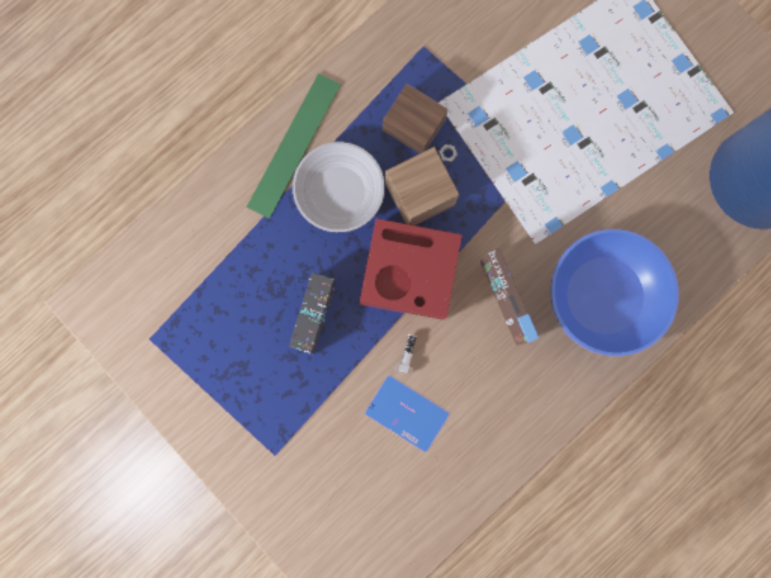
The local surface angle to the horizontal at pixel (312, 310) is 0 degrees.
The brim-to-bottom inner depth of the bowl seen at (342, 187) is 1.1 in.
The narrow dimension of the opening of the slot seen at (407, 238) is 0.5 in.
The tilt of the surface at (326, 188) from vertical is 90 degrees.
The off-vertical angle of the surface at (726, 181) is 0 degrees.
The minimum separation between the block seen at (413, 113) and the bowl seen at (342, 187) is 1.6 in.
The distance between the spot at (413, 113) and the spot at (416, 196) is 4.1 in.
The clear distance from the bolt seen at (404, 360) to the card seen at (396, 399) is 0.4 in.
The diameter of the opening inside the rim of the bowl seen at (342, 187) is 4.0 in.
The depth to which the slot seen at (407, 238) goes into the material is 0.7 in.
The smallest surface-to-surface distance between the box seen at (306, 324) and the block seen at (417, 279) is 1.3 in.
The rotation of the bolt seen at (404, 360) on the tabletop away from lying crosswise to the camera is 74 degrees.
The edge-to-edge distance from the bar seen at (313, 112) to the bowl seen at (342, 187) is 0.8 in.
